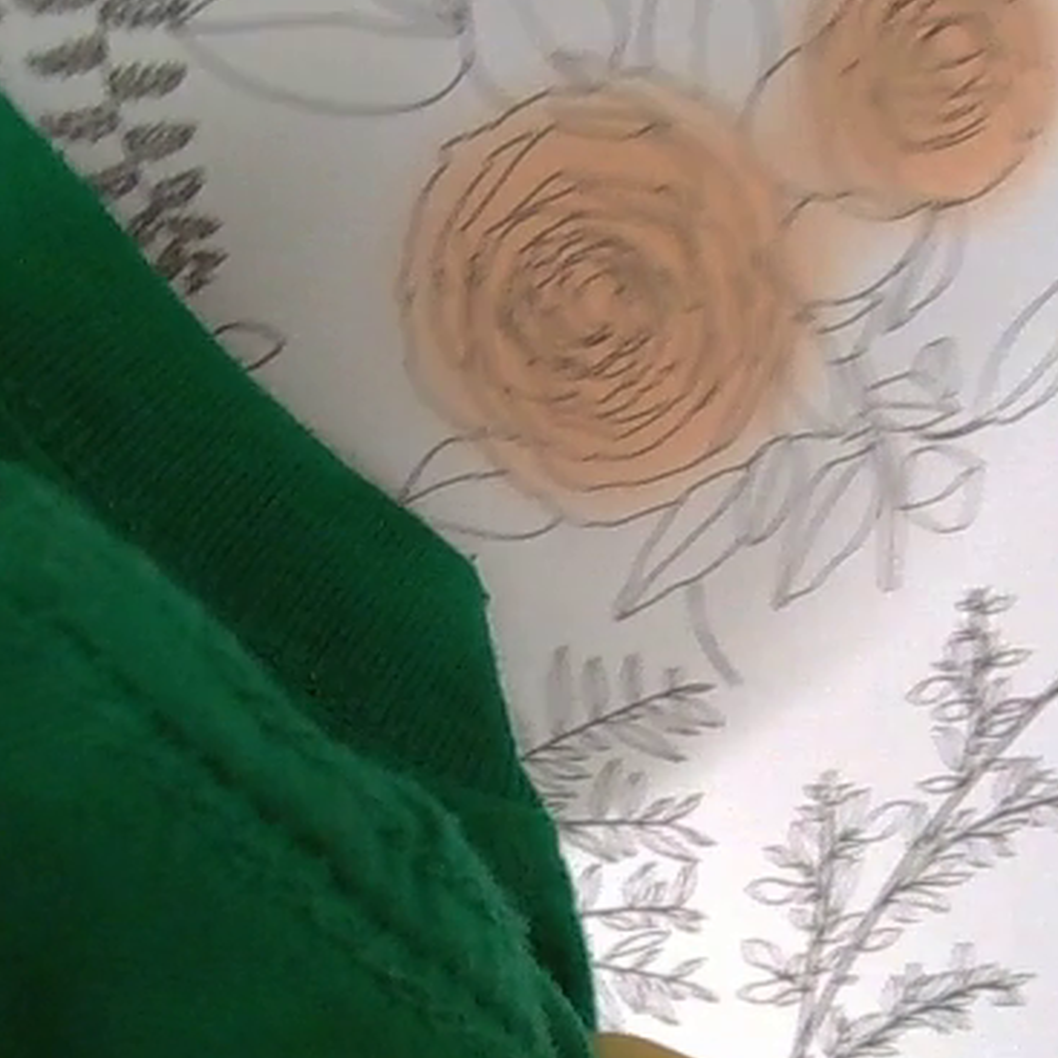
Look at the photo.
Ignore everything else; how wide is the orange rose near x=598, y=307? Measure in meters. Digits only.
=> 0.038
